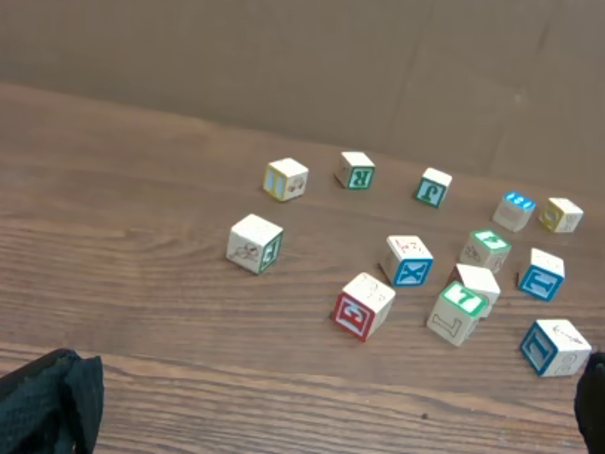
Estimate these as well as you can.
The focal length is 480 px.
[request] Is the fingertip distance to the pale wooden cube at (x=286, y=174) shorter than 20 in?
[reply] yes
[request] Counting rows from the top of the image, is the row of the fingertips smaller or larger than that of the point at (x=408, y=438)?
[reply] smaller
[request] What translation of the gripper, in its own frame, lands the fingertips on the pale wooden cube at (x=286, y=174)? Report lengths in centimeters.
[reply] left by 3.4 cm, down by 10.1 cm, forward by 35.4 cm
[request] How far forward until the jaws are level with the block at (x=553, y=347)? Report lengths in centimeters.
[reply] 19.0 cm
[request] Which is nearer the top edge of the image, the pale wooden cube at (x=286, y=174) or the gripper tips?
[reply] the pale wooden cube at (x=286, y=174)
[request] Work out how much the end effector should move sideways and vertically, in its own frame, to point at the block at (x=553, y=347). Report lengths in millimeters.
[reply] right by 163 mm, down by 164 mm
